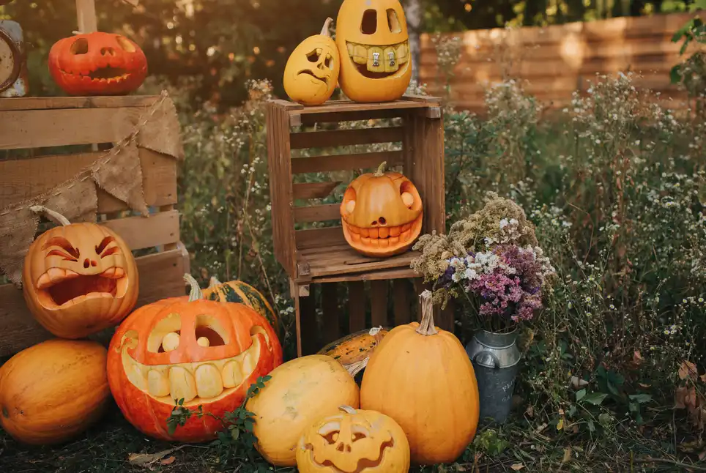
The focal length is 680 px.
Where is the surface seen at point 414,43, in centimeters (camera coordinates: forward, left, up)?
(779, -70, 220)

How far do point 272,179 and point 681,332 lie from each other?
7.59 feet

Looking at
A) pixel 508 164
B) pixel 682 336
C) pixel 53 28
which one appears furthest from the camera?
pixel 53 28

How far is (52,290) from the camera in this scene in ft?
11.1

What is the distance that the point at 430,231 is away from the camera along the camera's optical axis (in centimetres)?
371

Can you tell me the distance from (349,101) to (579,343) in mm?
1699

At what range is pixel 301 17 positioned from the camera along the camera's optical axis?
8445 mm

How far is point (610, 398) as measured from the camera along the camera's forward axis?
3350 mm

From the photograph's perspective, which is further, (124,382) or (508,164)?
(508,164)

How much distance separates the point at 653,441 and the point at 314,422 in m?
1.55

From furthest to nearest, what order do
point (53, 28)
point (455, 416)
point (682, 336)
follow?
point (53, 28), point (682, 336), point (455, 416)

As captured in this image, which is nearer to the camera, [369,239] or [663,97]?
[369,239]

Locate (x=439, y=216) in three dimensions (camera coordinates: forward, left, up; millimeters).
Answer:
(3529, -448, 104)

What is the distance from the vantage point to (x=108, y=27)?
768 centimetres

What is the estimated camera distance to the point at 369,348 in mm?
3459

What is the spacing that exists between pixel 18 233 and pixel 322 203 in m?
2.08

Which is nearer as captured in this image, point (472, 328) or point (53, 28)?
point (472, 328)

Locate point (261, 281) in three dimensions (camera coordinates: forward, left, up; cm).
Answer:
(440, 59, -29)

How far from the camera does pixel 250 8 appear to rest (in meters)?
8.16

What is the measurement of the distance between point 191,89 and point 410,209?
5132mm

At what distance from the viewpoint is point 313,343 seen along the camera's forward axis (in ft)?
13.0

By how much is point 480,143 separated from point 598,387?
168 centimetres

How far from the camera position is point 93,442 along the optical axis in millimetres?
3230
